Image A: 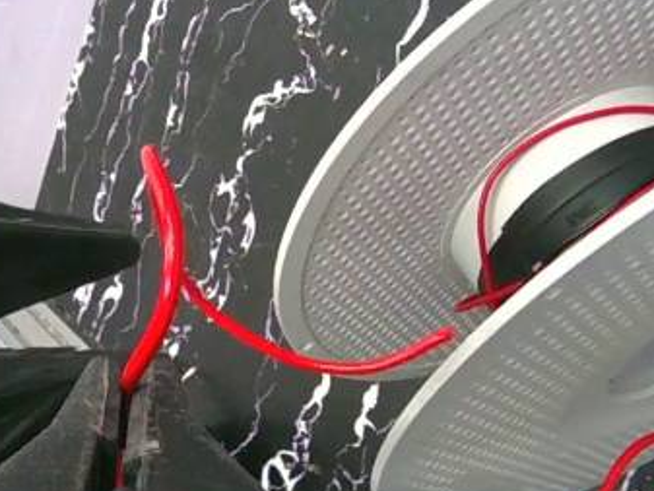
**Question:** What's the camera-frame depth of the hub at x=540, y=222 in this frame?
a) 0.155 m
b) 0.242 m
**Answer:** b

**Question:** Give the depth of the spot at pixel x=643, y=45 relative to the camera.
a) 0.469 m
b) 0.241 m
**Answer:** b

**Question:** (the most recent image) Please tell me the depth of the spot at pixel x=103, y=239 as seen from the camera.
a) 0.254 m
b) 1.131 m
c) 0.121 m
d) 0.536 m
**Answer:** a

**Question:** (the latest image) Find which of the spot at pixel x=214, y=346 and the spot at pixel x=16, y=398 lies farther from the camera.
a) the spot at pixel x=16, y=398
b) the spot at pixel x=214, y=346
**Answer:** b

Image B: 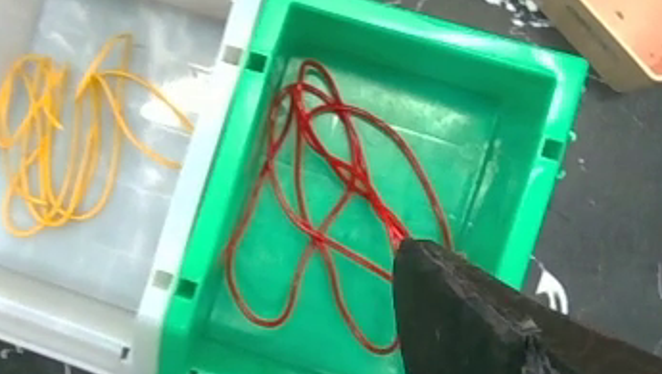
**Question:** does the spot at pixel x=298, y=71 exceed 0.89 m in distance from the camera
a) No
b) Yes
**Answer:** a

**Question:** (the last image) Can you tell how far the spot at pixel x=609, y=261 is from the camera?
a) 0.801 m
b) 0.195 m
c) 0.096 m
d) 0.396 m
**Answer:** d

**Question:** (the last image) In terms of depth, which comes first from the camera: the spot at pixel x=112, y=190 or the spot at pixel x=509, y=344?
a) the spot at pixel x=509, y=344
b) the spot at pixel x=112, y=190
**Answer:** a

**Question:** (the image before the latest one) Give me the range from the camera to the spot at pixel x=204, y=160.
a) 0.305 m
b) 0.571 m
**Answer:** b

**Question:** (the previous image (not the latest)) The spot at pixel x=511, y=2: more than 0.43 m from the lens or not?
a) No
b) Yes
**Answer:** a

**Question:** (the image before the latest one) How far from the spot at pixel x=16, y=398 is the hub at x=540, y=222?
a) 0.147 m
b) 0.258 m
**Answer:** a

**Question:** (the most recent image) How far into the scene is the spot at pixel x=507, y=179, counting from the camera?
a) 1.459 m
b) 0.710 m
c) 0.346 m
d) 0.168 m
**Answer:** c

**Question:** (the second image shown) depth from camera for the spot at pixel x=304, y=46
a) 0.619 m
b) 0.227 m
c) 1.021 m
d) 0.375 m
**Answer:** d

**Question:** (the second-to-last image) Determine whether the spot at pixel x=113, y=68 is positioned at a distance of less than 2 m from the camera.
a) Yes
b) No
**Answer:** a

